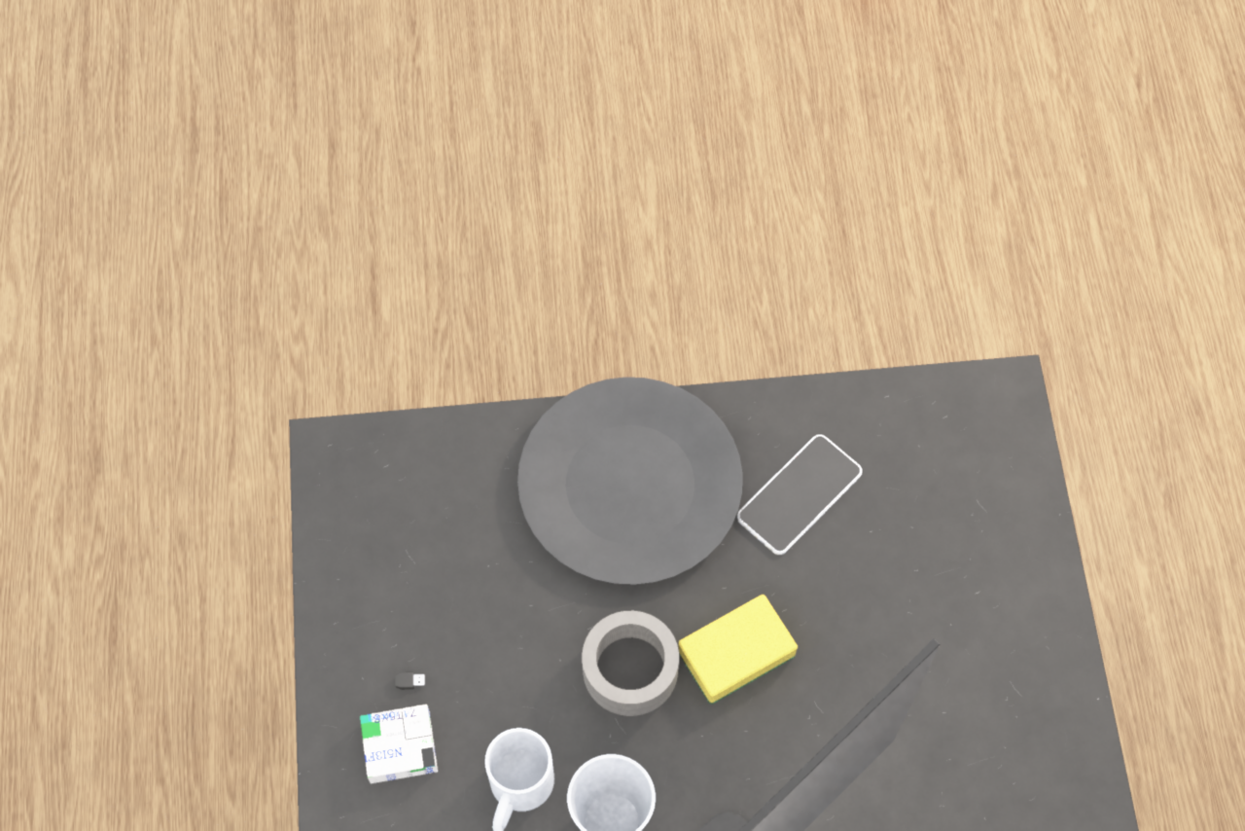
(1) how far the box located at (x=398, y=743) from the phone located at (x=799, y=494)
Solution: Approximately 0.54 metres
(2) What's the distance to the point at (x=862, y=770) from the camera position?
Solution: Approximately 1.95 metres
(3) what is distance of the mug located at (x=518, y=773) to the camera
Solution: Approximately 2.07 metres
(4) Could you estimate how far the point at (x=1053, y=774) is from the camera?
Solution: Approximately 2.08 metres
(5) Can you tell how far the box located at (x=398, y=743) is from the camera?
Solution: Approximately 2.06 metres
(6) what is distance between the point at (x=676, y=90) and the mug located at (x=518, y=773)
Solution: Approximately 1.64 metres
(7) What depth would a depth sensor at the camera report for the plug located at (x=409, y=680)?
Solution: Approximately 2.11 metres
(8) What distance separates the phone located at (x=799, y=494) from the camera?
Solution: Approximately 2.21 metres
